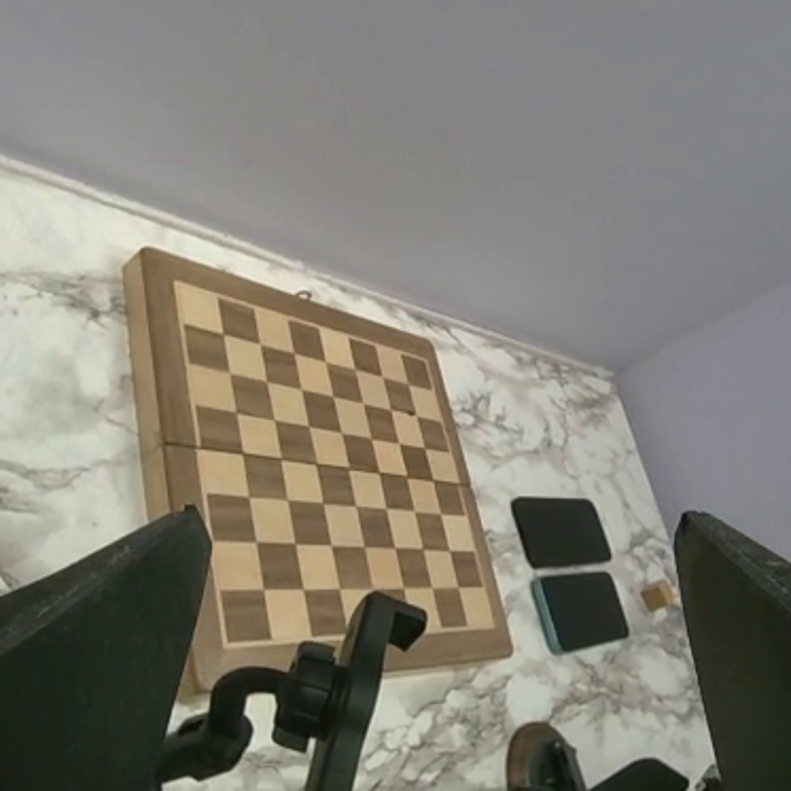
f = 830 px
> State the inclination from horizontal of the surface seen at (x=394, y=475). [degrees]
0 degrees
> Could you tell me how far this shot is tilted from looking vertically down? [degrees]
55 degrees
